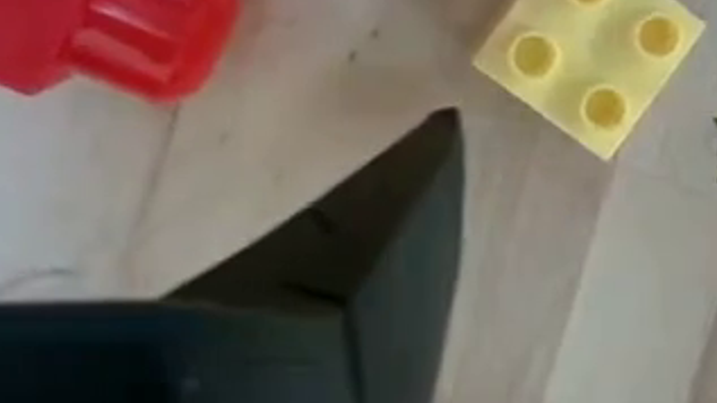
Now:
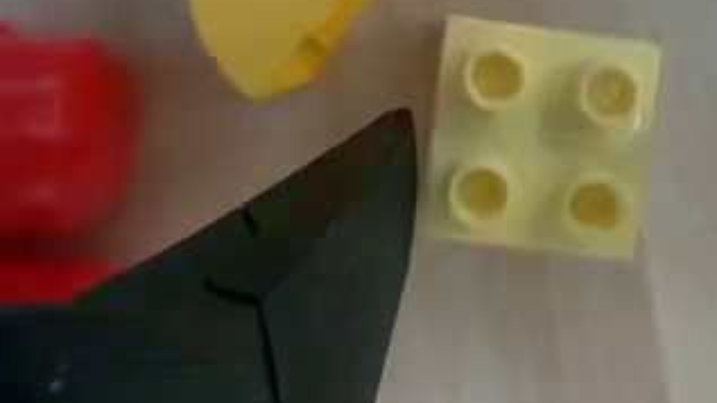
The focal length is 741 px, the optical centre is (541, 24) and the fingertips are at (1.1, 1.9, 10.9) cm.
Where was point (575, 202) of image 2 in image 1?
[591, 98]
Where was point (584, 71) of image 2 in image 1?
[647, 12]
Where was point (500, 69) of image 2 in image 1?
out of view
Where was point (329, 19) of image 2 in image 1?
out of view
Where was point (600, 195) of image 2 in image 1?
[609, 103]
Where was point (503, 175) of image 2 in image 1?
[554, 52]
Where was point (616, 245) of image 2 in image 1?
[601, 144]
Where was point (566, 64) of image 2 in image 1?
[637, 1]
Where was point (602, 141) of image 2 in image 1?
[633, 66]
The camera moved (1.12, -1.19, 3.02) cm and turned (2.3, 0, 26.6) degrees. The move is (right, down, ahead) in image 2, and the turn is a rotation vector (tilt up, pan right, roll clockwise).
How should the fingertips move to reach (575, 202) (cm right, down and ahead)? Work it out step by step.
Same point in image 1: (591, 98)
Lens distortion: small
With the camera's turn undone = (591, 98) rotated by (-2.3, 0, -26.6) degrees = (626, 97)
Shift in y = 97 - 202 = -105 px
Pixels from centre = 97 - 24 = 73 px
Depth = (focal length * move down - pixels from centre * move ahead) / shift = (741 * (-1.19) - 73 * 3.02) / (-105) = (-881.79 - 220.46) / (-105) = -1102.25 / (-105) = 10.5 cm
Right of the camera = (x - centre x) * depth / focal length = (575 - 541) * 10.5 / 741 = 0.5 cm
Down from the camera = (y - centre y) * depth / focal length = (202 - 24) * 10.5 / 741 = 2.5 cm
Offset = (right, down, depth) - fingertips = (0.5, 2.5, 10.5) - (1.1, 1.9, 10.9) = (-0.6, 0.6, -0.4) cm
Would closing now pinch that exact spot? yes
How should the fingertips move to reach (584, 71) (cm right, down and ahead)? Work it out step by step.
Same point in image 1: (647, 12)
Lens distortion: small
With the camera's turn undone = (647, 12) rotated by (-2.3, 0, -26.6) degrees = (637, -5)
Shift in y = -5 - 71 = -76 px
Pixels from centre = -5 - 24 = -29 px
Depth = (focal length * move down - pixels from centre * move ahead) / shift = (741 * (-1.19) - (-29) * 3.02) / (-76) = (-881.79 - (-87.58)) / (-76) = -794.21 / (-76) = 10.5 cm
Right of the camera = (x - centre x) * depth / focal length = (584 - 541) * 10.5 / 741 = 0.6 cm
Down from the camera = (y - centre y) * depth / focal length = (71 - 24) * 10.5 / 741 = 0.7 cm
Offset = (right, down, depth) - fingertips = (0.6, 0.7, 10.5) - (1.1, 1.9, 10.9) = (-0.5, -1.2, -0.4) cm
Would closing now pinch that exact spot? maybe
